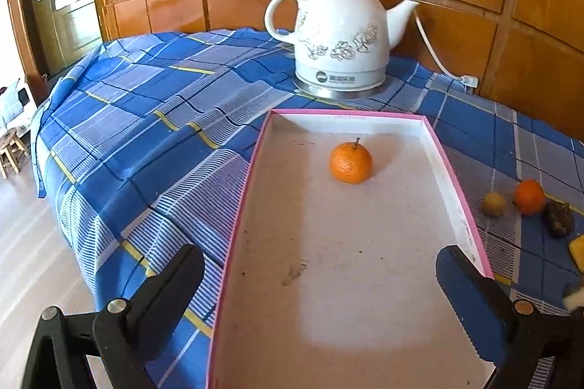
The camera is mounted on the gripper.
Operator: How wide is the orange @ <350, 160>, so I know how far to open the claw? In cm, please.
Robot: approximately 4.1 cm
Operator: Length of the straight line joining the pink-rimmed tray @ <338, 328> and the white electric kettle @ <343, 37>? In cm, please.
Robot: approximately 33.7 cm
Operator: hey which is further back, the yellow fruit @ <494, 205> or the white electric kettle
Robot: the white electric kettle
